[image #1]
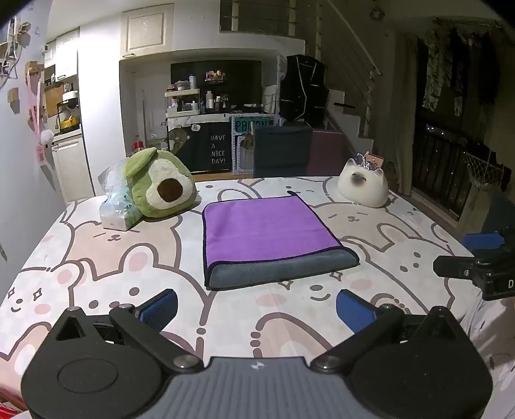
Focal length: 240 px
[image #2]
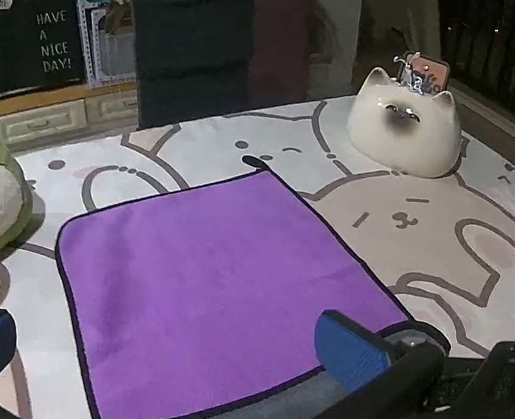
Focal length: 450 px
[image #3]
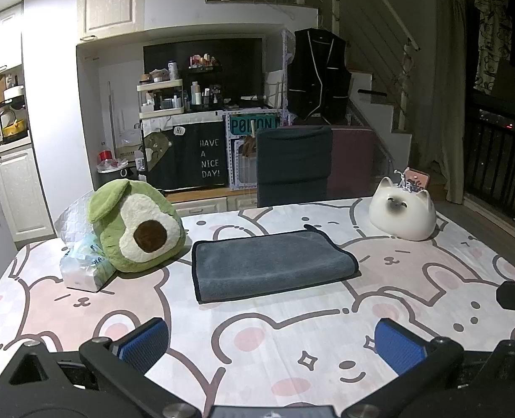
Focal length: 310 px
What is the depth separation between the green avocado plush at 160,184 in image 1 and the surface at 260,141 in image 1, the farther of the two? roughly 78 cm
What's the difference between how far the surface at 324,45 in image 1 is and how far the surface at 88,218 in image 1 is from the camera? roughly 114 cm
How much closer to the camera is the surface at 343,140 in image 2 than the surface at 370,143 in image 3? 151 cm
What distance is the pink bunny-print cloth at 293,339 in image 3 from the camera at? roughly 43 cm
